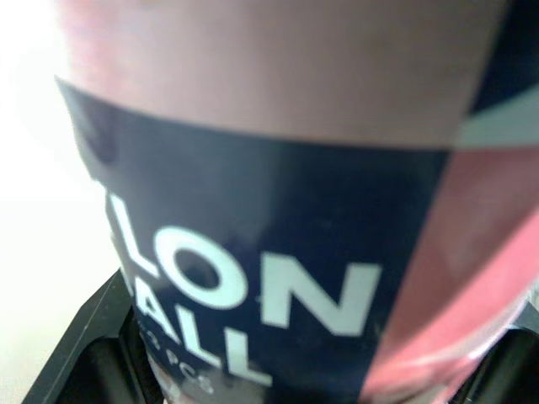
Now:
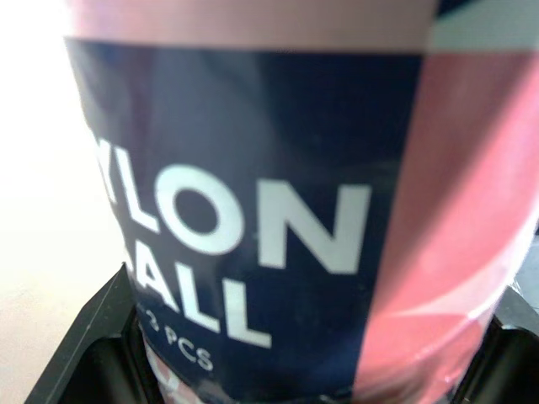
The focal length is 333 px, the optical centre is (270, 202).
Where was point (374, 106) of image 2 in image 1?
moved
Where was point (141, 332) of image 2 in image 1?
on the gripper
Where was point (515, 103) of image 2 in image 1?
out of view
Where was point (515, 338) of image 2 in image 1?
on the gripper
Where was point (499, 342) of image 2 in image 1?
on the gripper
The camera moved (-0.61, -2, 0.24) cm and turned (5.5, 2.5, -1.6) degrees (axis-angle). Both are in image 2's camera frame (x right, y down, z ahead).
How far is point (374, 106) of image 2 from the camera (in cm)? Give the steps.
Match in image 1: it moved, so can't triangulate
Depth by eye ≈ 3.6 cm
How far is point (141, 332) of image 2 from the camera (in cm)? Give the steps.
Match in image 1: it moves with the camera, so can't triangulate
Depth by eye ≈ 6.3 cm
